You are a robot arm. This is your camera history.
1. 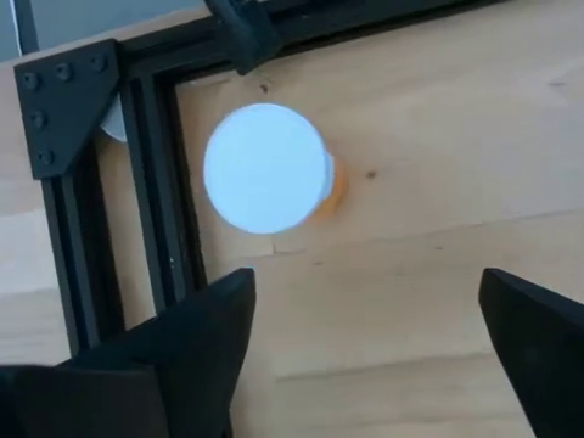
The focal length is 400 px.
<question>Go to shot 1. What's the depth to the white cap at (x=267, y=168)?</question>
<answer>13.7 cm.</answer>
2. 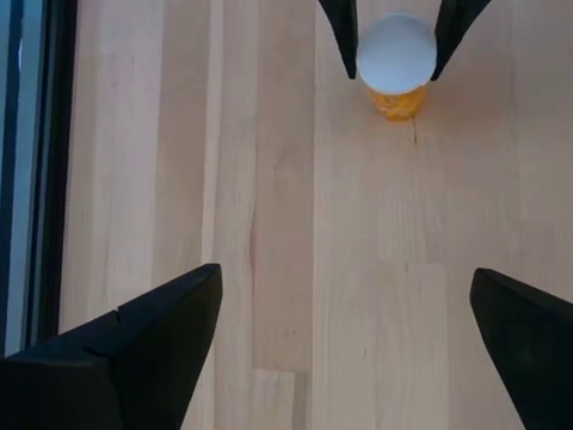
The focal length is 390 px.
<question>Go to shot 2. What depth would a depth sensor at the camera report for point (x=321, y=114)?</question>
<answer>29.6 cm.</answer>
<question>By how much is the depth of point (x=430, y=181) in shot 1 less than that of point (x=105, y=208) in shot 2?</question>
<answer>17.3 cm.</answer>
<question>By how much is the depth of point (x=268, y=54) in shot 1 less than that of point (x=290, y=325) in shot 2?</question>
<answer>10.9 cm.</answer>
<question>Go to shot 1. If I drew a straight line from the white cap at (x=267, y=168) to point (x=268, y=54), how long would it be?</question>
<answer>7.2 cm.</answer>
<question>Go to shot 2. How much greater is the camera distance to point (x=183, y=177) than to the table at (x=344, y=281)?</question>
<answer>5.5 cm.</answer>
